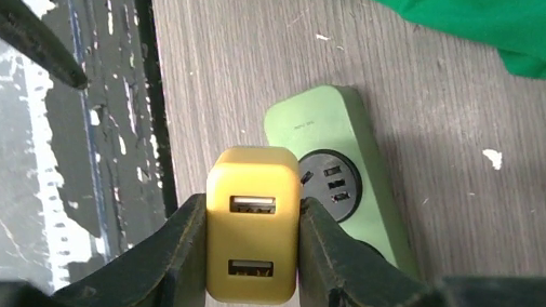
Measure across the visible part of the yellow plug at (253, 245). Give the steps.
True size ≈ 4.3 cm
Edges: (253, 147), (253, 303)
Size in the image = 303 − 147 = 156 px
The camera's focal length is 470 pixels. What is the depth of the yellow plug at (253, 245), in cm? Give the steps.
Depth = focal length × true size / size in the image = 470 × 4.3 / 156 = 13.0 cm
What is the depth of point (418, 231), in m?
0.23
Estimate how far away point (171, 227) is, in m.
0.11
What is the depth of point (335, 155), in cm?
22.0
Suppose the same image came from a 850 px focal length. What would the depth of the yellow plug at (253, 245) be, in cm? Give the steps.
Depth = focal length × true size / size in the image = 850 × 4.3 / 156 = 23.4 cm
